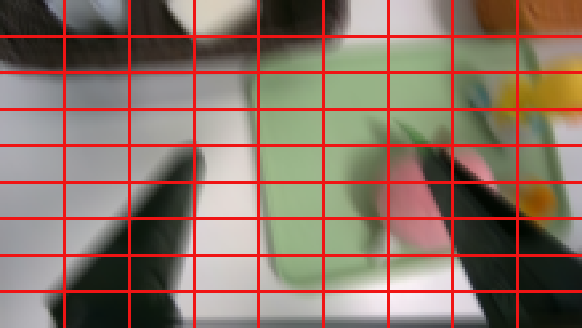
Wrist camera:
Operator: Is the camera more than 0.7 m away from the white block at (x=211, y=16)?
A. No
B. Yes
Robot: A
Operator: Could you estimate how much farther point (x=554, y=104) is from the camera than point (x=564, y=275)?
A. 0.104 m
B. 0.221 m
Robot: B
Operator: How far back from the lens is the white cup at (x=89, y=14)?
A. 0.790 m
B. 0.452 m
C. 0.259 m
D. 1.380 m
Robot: C
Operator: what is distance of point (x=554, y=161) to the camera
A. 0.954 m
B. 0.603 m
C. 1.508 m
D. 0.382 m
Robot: D
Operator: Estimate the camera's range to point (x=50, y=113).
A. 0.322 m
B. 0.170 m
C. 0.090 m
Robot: A
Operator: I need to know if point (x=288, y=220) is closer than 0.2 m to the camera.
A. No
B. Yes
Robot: A
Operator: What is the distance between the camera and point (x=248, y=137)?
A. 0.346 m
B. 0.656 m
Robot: A
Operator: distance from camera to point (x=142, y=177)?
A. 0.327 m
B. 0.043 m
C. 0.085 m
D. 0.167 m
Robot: A
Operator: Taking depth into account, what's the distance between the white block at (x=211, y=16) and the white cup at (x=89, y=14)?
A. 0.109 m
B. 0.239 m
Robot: A
